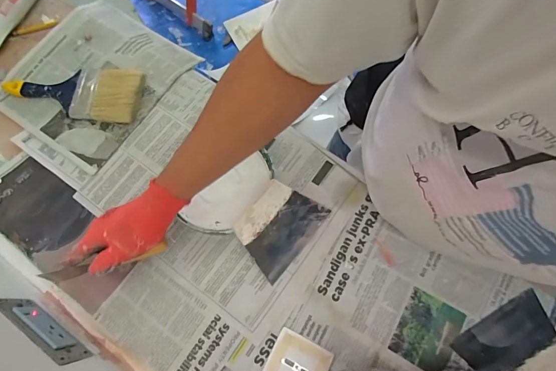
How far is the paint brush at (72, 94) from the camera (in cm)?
58.1
